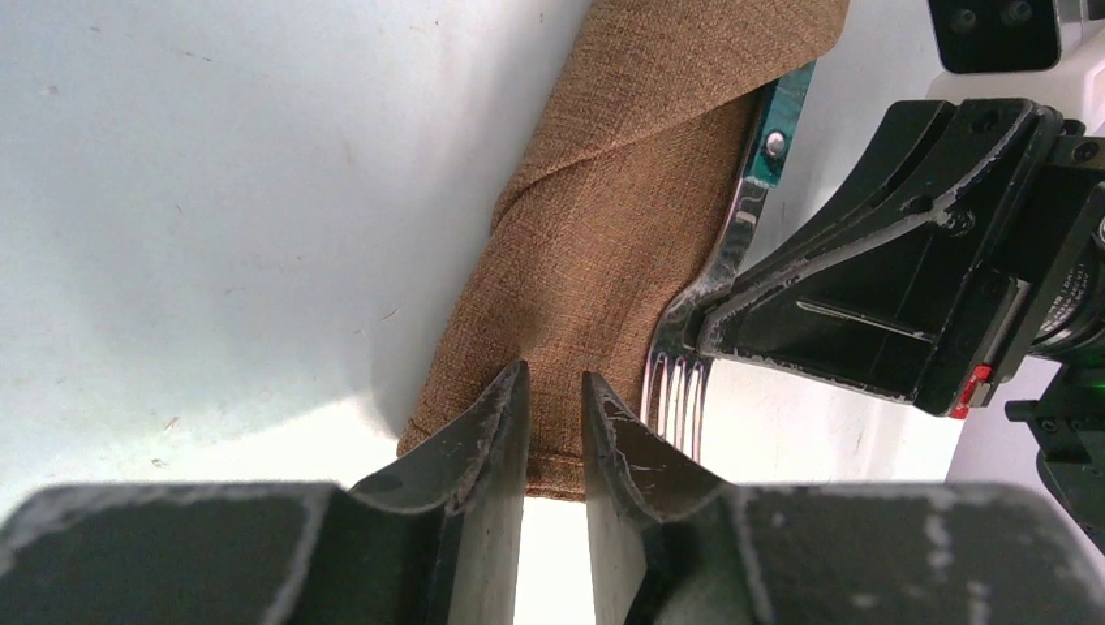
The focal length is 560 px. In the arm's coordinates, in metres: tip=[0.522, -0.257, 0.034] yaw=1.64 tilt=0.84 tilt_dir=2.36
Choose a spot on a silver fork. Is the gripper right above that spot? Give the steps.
Silver fork: at (676, 370)
Going straight down, the gripper lands at: (530, 370)
Offset right in the picture ≈ 0.056 m
Offset up in the picture ≈ -0.016 m
Picture right, in the arm's axes = (cos(yaw), sin(yaw)) = (cos(1.64), sin(1.64)) = (-0.069, 0.998)
Picture up, in the arm's axes = (-sin(yaw), cos(yaw)) = (-0.998, -0.069)
Move = offset right × picture right + offset up × picture up = 0.056 × (-0.069, 0.998) + (-0.016) × (-0.998, -0.069) = (0.012, 0.057) m
New position = tip + move = (0.522, -0.257) + (0.012, 0.057) = (0.534, -0.200) m
Length of the move = √(0.012² + 0.057²) = 0.058 m
Lined up (within 0.02 m)? 0.058 ≥ 0.02, so no
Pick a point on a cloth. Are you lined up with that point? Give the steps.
Cloth: at (607, 218)
Going straight down, the gripper lands at: (530, 370)
Offset right in the picture ≈ 0.026 m
Offset up in the picture ≈ 0.039 m
Picture right, in the arm's axes = (cos(yaw), sin(yaw)) = (cos(1.64), sin(1.64)) = (-0.069, 0.998)
Picture up, in the arm's axes = (-sin(yaw), cos(yaw)) = (-0.998, -0.069)
Move = offset right × picture right + offset up × picture up = 0.026 × (-0.069, 0.998) + 0.039 × (-0.998, -0.069) = (-0.041, 0.023) m
New position = tip + move = (0.522, -0.257) + (-0.041, 0.023) = (0.481, -0.234) m
Length of the move = √((-0.041)² + 0.023²) = 0.047 m
Lined up (within 0.02 m)? 0.047 ≥ 0.02, so no
